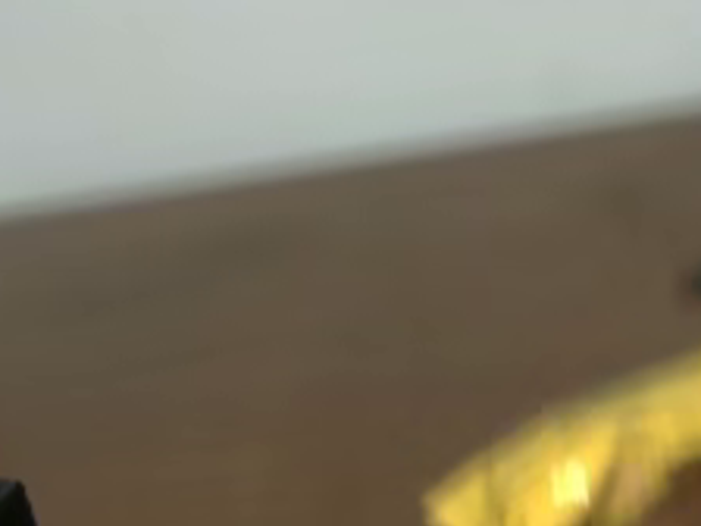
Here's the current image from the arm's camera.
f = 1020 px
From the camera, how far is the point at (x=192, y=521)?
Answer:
404 millimetres
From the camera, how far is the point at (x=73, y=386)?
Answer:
512 millimetres
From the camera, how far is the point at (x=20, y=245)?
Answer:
679 millimetres
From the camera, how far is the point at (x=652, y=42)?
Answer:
582 millimetres
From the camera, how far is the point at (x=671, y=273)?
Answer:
448 millimetres
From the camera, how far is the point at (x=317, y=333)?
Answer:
490 millimetres
